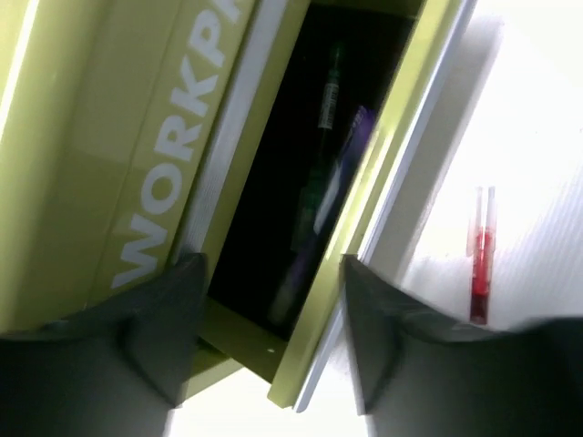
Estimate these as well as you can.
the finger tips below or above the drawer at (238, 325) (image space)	Above
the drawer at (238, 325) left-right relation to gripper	Left
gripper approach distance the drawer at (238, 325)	17 mm
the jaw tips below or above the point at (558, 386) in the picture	Above
